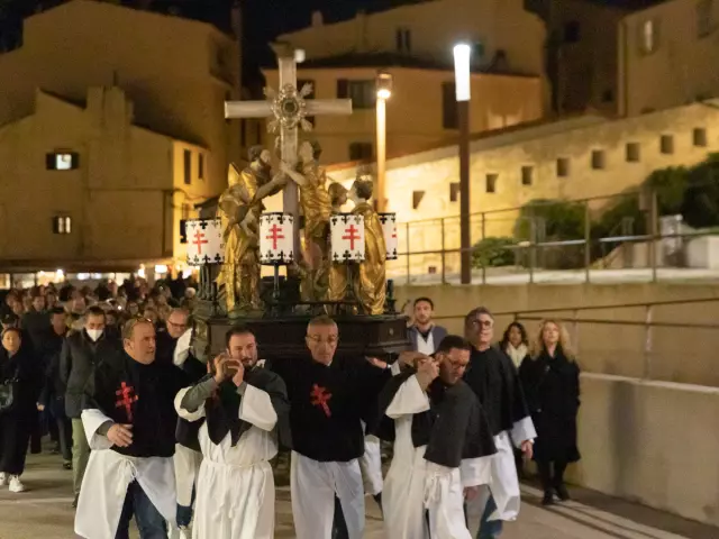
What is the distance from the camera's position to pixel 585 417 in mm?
9281

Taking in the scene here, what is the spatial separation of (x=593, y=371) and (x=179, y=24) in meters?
28.7

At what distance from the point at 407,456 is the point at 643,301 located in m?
7.47

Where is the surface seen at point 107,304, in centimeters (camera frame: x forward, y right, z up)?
(1116, -297, -42)

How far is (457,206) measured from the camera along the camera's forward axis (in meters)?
26.4

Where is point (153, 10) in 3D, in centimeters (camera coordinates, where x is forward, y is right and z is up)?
(4003, -870, 1092)

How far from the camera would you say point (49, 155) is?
117ft

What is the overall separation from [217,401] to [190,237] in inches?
157

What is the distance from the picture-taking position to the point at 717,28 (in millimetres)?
27312

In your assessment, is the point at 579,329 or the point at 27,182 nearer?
the point at 579,329

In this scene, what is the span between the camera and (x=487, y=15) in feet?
119

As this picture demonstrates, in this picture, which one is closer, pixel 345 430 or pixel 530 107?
pixel 345 430

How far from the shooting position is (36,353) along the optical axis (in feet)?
36.0

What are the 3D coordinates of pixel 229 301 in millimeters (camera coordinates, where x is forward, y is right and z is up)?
(9086, -1242, -307)

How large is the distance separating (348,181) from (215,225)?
669 inches

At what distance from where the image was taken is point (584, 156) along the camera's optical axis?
80.9ft

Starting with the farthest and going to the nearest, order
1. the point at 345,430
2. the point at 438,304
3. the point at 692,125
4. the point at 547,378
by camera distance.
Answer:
1. the point at 692,125
2. the point at 438,304
3. the point at 547,378
4. the point at 345,430

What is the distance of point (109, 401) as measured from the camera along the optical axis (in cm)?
597

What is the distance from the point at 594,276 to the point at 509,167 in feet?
35.1

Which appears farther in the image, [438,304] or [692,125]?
[692,125]

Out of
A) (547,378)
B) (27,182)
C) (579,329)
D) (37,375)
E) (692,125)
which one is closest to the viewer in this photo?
(547,378)

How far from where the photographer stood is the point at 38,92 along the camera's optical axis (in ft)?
116

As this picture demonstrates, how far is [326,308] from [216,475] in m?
3.33
